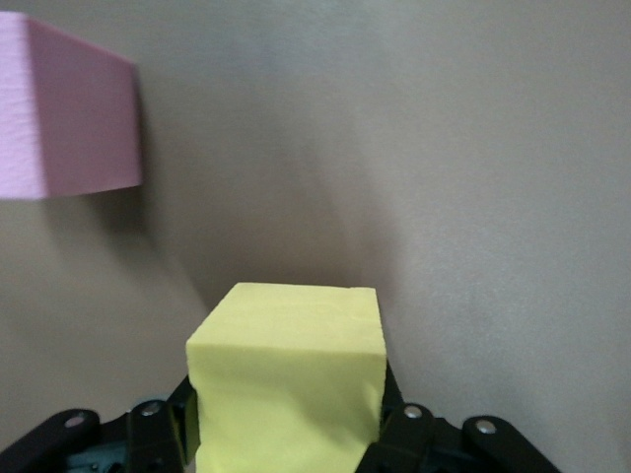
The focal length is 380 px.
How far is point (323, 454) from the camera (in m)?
0.125
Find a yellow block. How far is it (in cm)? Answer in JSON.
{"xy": [288, 359], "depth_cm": 11.8}
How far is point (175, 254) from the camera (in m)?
0.197
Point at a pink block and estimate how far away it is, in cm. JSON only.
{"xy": [69, 112], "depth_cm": 14.2}
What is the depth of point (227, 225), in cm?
19.1
